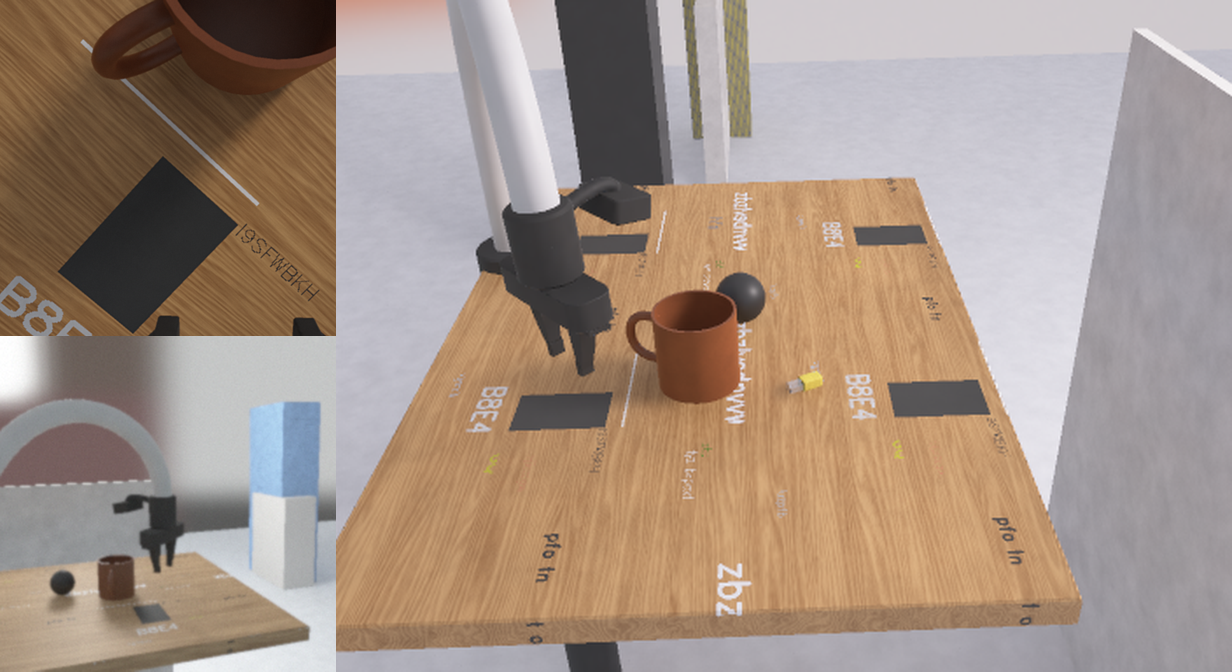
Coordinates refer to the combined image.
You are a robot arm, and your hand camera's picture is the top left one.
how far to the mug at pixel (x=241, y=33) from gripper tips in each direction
I'd say 1 cm to the right, 12 cm up and 8 cm forward.
